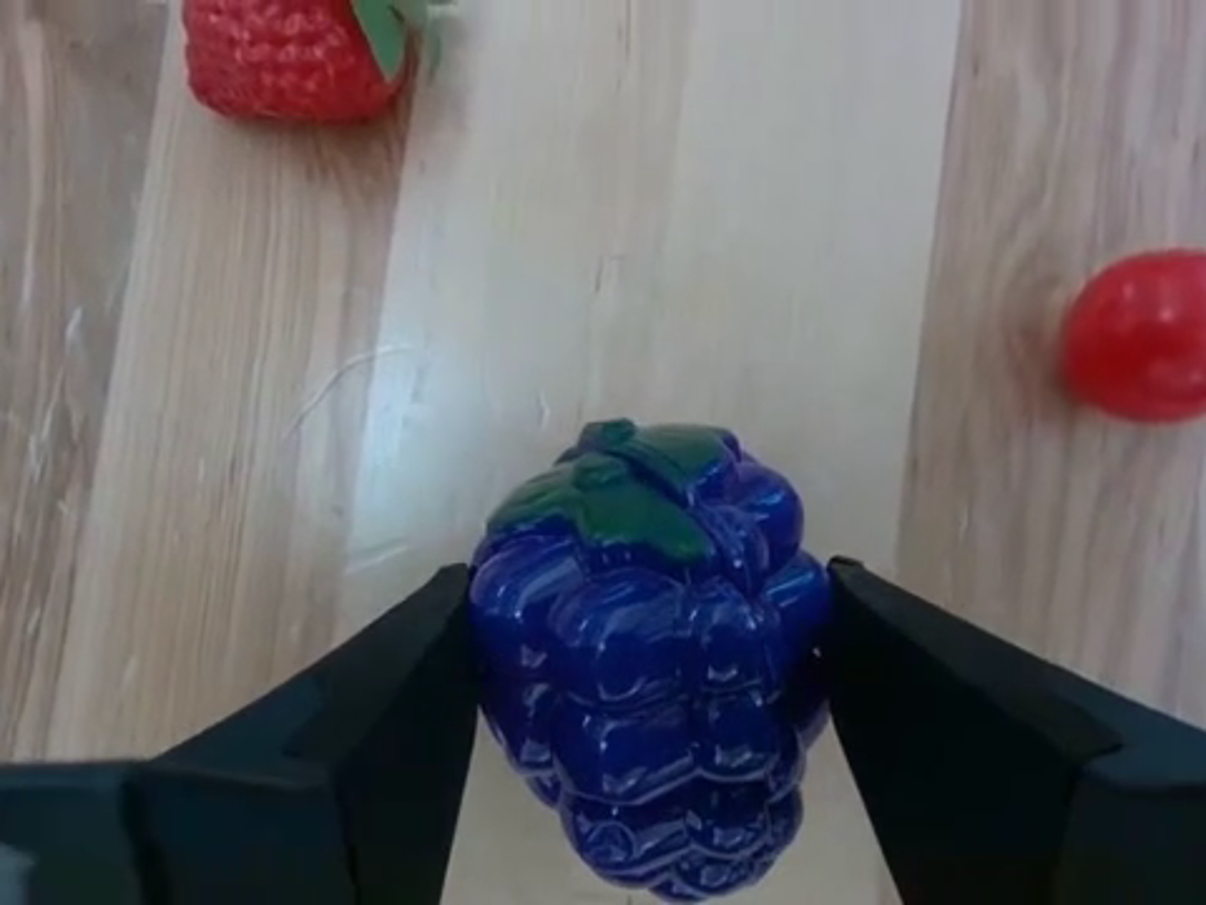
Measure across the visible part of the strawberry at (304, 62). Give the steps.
Physical size ~ 3.2 cm
Endpoints: (187, 62), (408, 62)
Size in pixels = 408 - 187 = 221 px
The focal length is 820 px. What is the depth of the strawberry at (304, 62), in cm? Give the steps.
Distance from the camera = focal length * physical size / size in pixels = 820 * 3.2 / 221 = 11.9 cm
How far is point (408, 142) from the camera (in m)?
0.14
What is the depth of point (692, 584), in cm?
8.7
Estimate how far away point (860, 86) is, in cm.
13.3
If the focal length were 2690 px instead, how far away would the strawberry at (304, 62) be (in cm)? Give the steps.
Distance from the camera = focal length * physical size / size in pixels = 2690 * 3.2 / 221 = 39.0 cm
